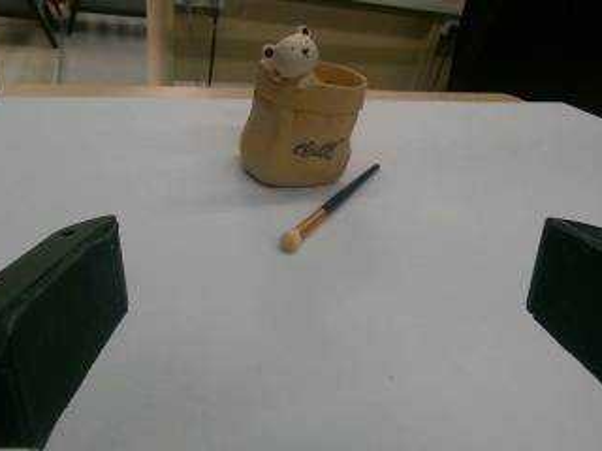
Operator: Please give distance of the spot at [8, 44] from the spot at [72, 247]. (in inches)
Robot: 136.6 in.
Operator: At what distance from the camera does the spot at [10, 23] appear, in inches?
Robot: 120.5 in.
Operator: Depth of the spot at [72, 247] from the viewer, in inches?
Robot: 2.9 in.
